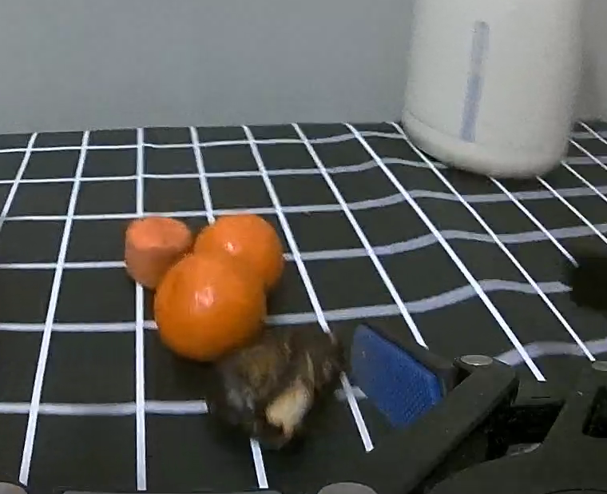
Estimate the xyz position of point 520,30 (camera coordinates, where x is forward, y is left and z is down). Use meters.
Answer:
(0.338, -0.141, -0.128)

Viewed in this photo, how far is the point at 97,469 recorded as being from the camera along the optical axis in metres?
0.180

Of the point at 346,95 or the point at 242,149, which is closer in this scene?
the point at 242,149

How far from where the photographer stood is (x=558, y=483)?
67 millimetres

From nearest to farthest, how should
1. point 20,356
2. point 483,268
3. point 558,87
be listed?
point 20,356, point 483,268, point 558,87

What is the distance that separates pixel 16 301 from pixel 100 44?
0.247 metres

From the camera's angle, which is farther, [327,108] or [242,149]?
[327,108]

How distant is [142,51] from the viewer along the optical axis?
422 millimetres

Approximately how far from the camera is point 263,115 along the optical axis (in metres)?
0.468

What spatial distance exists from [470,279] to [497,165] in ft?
0.428

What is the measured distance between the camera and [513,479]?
0.069 metres

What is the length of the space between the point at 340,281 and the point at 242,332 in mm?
84

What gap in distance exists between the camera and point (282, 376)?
0.629ft

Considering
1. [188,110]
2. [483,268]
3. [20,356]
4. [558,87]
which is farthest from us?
[188,110]

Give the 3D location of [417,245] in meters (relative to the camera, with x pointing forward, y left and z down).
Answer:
(0.316, -0.061, 0.000)

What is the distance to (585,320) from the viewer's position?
0.271 meters

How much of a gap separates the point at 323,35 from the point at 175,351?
31.1 cm

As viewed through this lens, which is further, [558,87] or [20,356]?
[558,87]

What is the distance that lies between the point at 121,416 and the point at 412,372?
0.125m

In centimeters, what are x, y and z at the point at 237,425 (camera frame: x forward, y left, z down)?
(18.8, 2.0, 5.8)

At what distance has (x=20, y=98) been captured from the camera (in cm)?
41.9

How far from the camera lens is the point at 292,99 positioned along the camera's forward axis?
466 mm

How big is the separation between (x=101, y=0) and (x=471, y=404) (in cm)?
40.9
